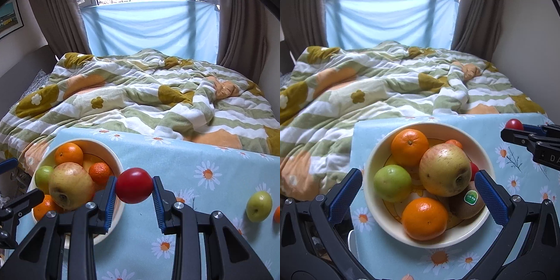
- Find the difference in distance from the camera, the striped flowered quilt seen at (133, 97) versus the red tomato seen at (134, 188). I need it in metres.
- ~0.511 m.
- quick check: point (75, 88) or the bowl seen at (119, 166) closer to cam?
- The bowl seen at (119, 166).
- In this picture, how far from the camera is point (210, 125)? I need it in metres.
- ~0.504 m.
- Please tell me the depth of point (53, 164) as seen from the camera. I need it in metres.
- ~0.229 m.
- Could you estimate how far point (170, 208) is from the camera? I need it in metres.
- ~0.072 m.
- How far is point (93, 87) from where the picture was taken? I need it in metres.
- ~0.695 m.
